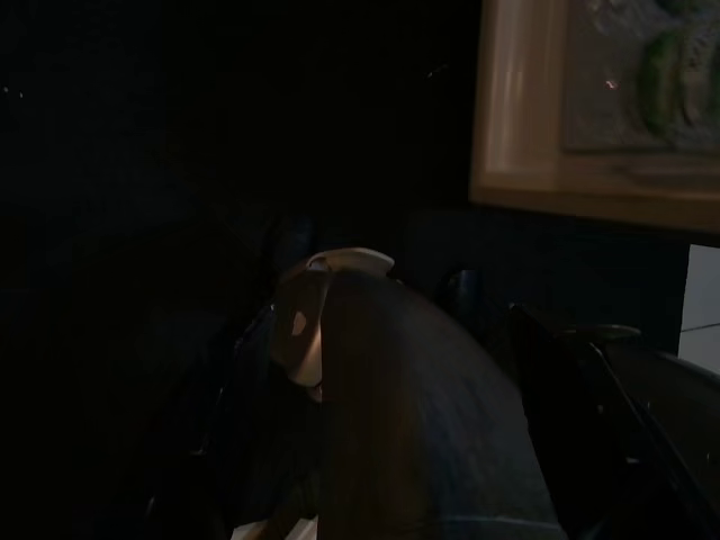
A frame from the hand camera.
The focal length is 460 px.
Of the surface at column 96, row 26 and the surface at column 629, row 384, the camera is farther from the surface at column 96, row 26.
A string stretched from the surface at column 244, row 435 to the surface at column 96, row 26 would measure 606 millimeters.
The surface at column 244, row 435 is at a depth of 84 millimeters.
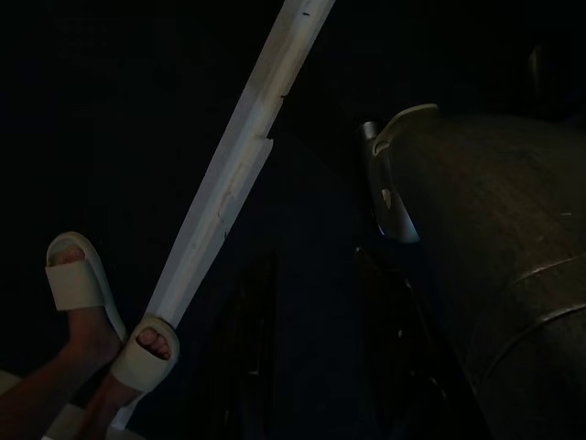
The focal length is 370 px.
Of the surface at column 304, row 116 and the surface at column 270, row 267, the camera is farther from the surface at column 304, row 116.
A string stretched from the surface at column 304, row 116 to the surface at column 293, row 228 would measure 172 millimeters.
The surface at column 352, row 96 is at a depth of 541 millimeters.
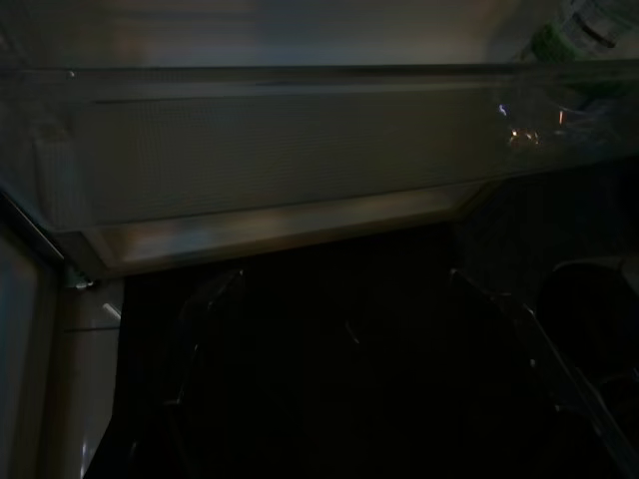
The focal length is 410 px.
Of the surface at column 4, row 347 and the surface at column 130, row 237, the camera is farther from the surface at column 130, row 237.
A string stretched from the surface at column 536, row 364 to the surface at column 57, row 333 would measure 542 millimeters.
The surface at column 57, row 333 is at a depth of 476 millimeters.
